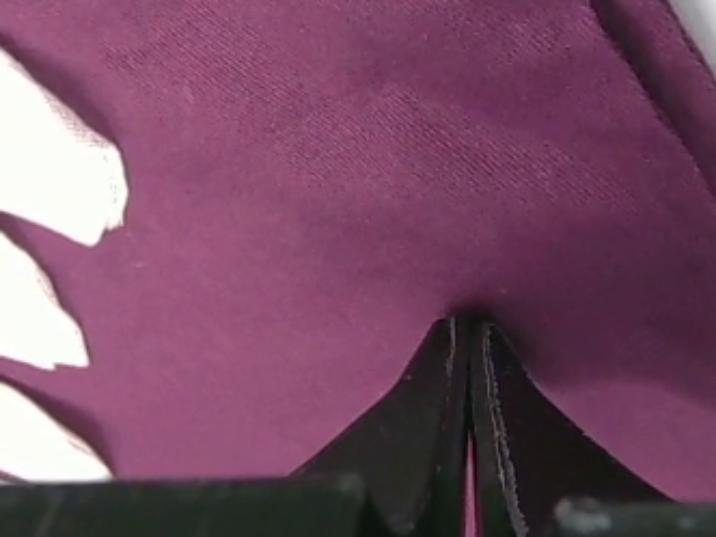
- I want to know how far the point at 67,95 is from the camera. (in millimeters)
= 144
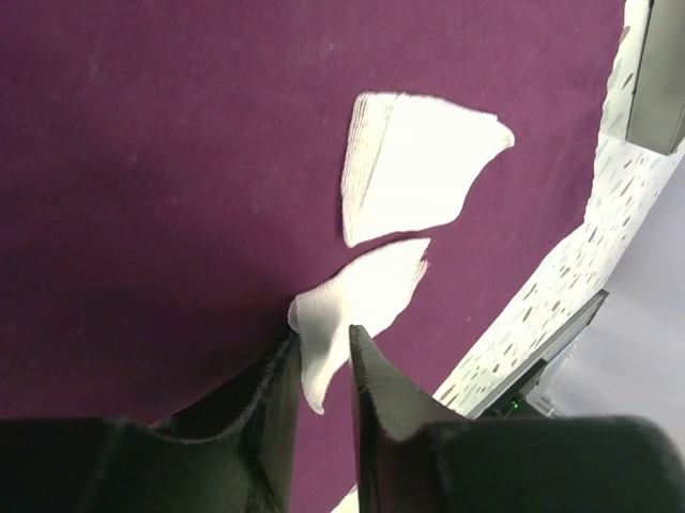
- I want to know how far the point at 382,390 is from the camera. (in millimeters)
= 88
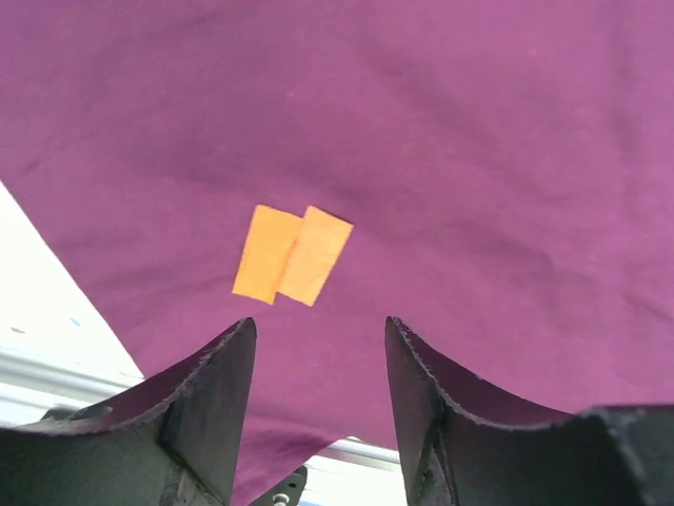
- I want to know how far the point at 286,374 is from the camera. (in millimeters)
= 269
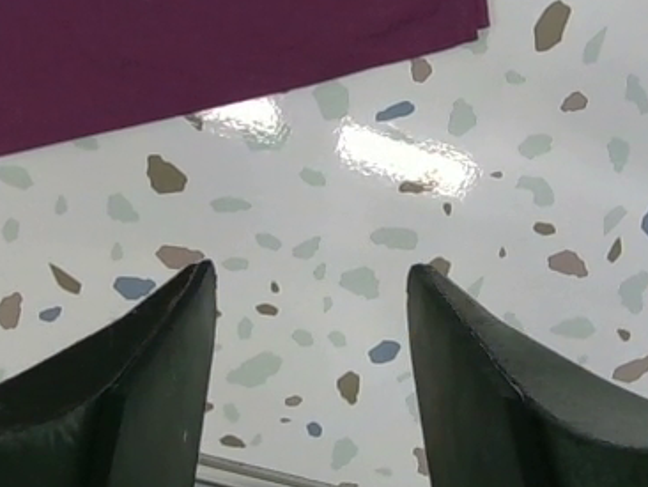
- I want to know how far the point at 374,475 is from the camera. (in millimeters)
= 374
